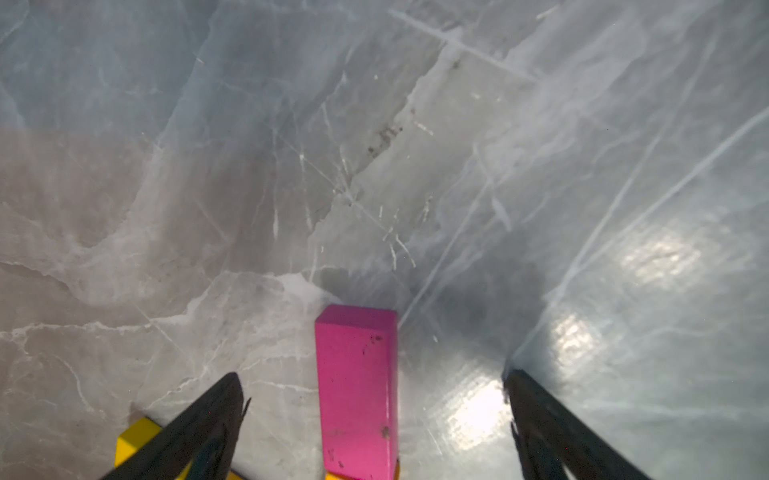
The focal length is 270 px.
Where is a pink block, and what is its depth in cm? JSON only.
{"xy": [356, 334], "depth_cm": 9.6}
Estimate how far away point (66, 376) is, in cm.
17.0
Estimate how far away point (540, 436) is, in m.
0.078
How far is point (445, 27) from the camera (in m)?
0.084
